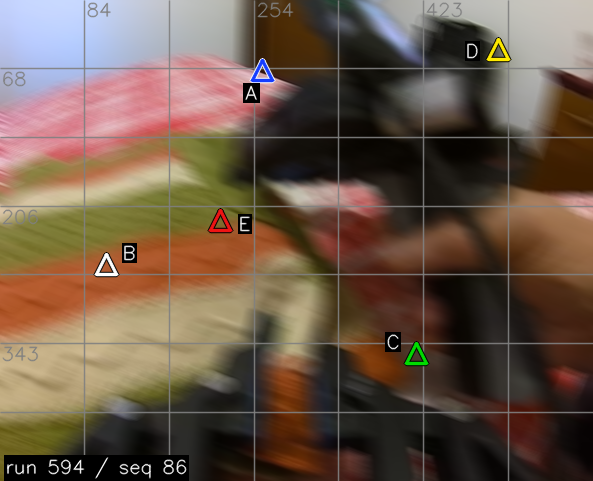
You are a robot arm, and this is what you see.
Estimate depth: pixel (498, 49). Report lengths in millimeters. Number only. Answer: 1220
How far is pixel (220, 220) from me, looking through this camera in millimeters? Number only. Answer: 160
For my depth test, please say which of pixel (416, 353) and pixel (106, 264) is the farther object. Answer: pixel (416, 353)
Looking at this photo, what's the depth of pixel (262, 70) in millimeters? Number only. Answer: 2043
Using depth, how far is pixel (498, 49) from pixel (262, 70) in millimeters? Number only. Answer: 1615
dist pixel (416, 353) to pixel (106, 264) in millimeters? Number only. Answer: 161
